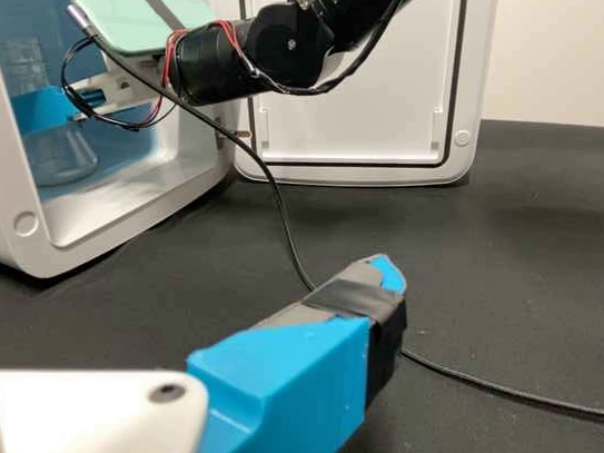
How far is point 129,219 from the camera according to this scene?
450 mm

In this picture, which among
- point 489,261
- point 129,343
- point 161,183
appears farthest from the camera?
point 161,183

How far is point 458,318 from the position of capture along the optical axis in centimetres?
33.5

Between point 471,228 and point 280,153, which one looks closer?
point 471,228

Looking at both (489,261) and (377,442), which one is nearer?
(377,442)

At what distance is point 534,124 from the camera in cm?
70.5

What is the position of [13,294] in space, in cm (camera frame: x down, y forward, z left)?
(5.1, 38.5, 21.9)

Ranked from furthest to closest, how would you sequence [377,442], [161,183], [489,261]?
[161,183] → [489,261] → [377,442]

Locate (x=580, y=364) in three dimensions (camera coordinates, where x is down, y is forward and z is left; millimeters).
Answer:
(80, 294, -162)

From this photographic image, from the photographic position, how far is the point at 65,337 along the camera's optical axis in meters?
0.337

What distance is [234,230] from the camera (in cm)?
46.6

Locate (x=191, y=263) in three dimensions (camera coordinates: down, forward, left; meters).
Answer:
(0.031, 0.416, 0.092)

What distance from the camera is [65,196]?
0.486 meters

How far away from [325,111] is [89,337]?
1.041 feet

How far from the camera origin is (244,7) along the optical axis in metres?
0.483

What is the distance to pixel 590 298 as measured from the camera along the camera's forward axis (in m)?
0.348

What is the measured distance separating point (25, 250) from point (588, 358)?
37.9cm

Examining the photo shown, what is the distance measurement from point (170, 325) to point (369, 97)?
305mm

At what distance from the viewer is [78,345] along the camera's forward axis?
0.329 meters

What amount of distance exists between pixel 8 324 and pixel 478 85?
0.446 metres

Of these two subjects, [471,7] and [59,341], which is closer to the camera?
[59,341]

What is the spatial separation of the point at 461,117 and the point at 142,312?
352 mm

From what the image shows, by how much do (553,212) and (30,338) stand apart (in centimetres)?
44.5
